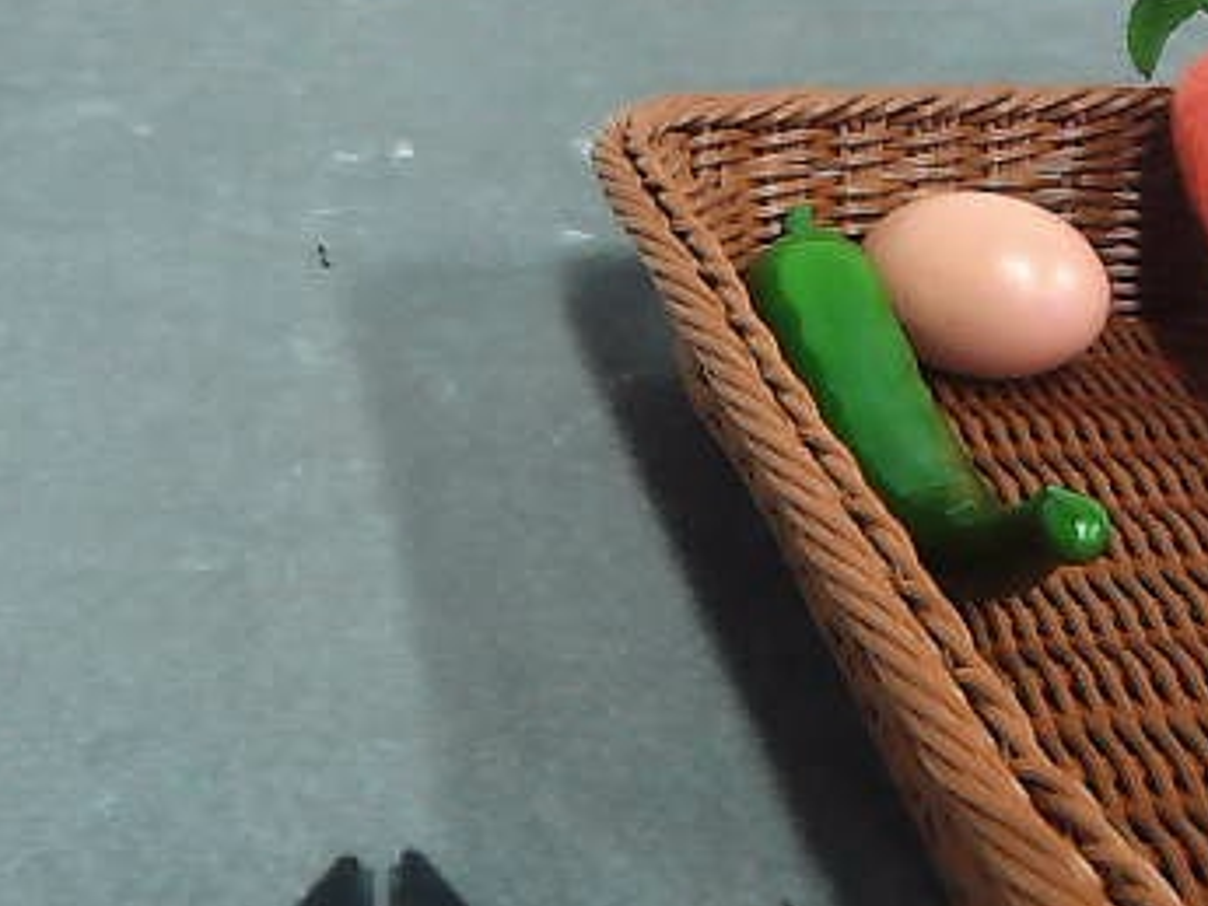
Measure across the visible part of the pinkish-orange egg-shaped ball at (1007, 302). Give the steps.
Actual size ≈ 4.8 cm
Edges: (952, 192), (1043, 374)
Size in the image = √((1043 − 952)² + (374 − 192)²) = 203 px
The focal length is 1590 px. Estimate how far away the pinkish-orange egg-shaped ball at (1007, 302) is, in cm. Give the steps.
Distance from the camera = focal length × actual size / size in the image = 1590 × 4.8 / 203 = 37.6 cm
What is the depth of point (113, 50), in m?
0.609
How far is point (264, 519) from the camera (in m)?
0.357
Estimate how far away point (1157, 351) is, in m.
0.400
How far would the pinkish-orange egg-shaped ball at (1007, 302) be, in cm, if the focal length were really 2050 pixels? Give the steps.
Distance from the camera = focal length × actual size / size in the image = 2050 × 4.8 / 203 = 48.5 cm
